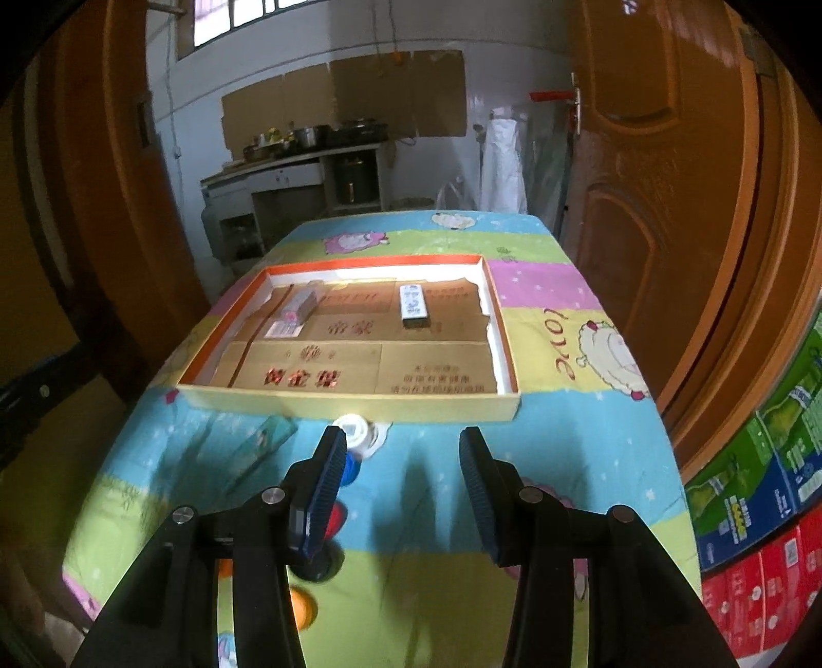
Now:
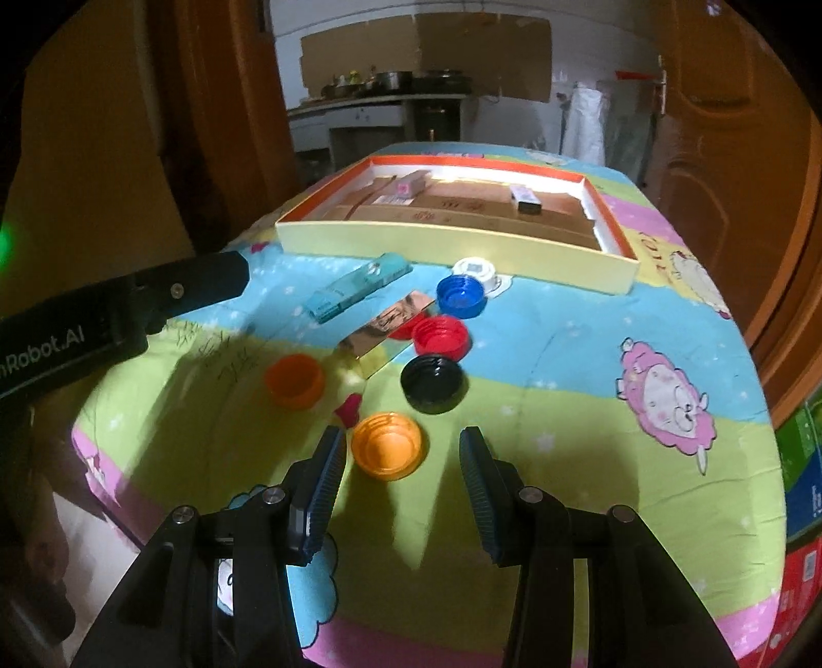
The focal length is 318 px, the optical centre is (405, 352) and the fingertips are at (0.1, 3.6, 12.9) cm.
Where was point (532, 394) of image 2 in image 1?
[399, 562]
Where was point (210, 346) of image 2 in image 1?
[149, 512]
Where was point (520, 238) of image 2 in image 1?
[390, 398]
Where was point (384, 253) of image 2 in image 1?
[271, 415]
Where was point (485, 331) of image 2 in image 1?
[359, 499]
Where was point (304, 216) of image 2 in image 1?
[200, 371]
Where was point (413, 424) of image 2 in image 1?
[301, 595]
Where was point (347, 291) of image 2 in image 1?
[242, 465]
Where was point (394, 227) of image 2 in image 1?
[272, 397]
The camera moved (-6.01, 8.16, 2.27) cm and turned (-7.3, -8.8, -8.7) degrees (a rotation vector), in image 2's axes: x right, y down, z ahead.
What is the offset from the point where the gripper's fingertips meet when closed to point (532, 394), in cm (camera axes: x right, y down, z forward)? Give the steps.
Same point in image 1: (399, 562)
Lens distortion: too large to triangulate
Depth ≈ 15.2 cm
Right of the camera ≈ 6.5 cm
Down from the camera ≈ 2.2 cm
From the fingertips = (right, down, depth) - fingertips = (6.5, 2.2, 15.2) - (0.1, 3.6, 12.9) = (6.4, -1.4, 2.3) cm
Between the fingers? no
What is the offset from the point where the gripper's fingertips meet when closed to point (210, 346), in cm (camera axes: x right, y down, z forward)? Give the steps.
Same point in image 1: (149, 512)
Lens distortion: too large to triangulate
Depth ≈ 19.3 cm
Right of the camera ≈ -13.6 cm
Down from the camera ≈ -0.4 cm
From the fingertips = (right, down, depth) - fingertips = (-13.6, -0.4, 19.3) - (0.1, 3.6, 12.9) = (-13.7, -4.0, 6.4) cm
Between the fingers? no
